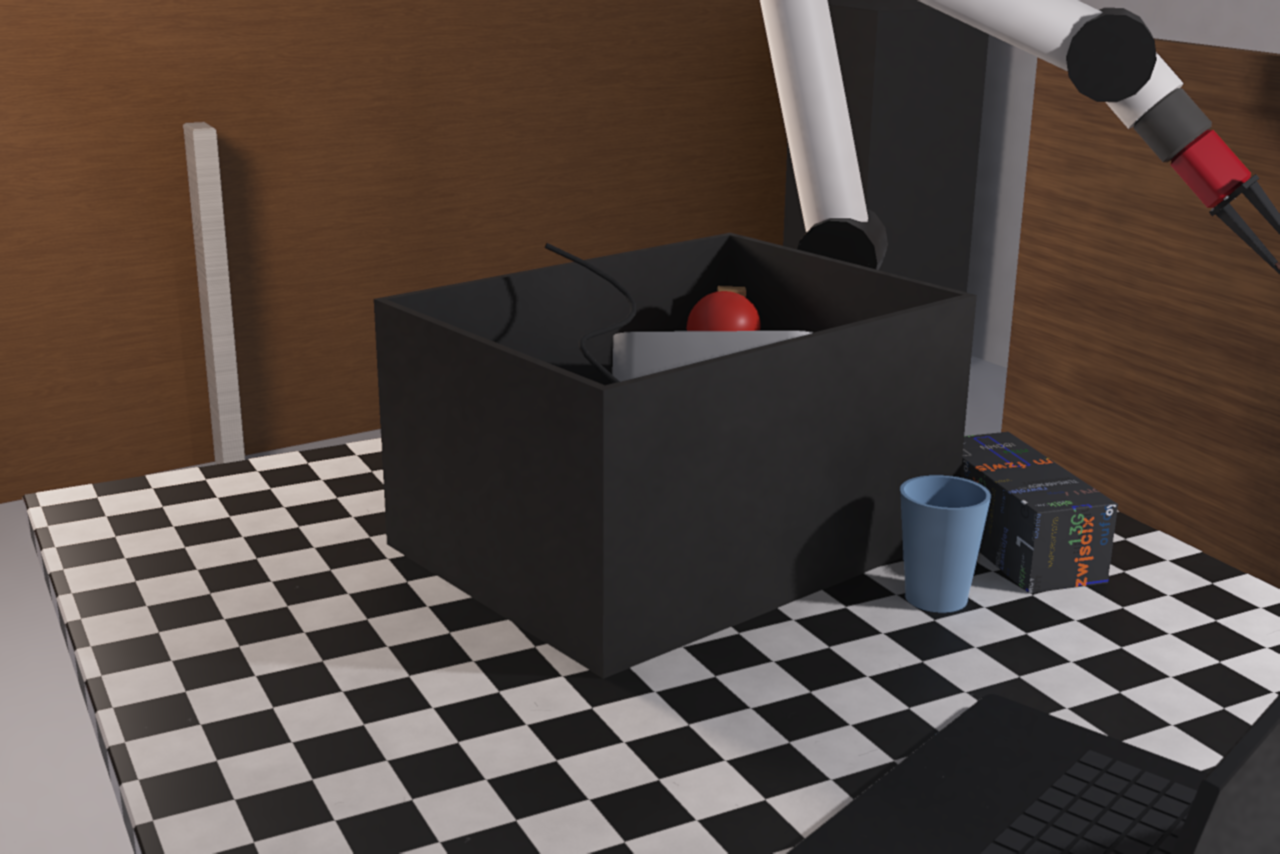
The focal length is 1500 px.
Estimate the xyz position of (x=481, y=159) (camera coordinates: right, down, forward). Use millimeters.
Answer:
(-415, -700, 3923)

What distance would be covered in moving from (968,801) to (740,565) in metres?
0.29

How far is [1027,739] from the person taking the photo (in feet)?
3.25

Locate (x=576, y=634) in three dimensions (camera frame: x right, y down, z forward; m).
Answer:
(-0.047, 0.152, 1.099)

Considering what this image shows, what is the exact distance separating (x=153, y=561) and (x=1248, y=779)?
0.91 metres

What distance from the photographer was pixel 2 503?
11.469 ft

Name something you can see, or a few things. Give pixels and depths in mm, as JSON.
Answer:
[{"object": "cup", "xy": [941, 539], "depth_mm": 1159}]

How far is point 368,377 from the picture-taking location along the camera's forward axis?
3.93 metres

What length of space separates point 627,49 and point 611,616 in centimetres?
321.4

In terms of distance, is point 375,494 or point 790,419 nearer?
point 790,419

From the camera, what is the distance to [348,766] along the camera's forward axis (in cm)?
97.5

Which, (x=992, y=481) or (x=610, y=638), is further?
(x=992, y=481)

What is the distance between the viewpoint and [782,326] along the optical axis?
142.8 centimetres

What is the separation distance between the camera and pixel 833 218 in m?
1.54

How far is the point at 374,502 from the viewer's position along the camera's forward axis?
54.62 inches

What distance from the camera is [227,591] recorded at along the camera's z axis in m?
1.21

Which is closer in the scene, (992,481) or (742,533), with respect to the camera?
(742,533)

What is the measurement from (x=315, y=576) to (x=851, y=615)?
44.0 centimetres
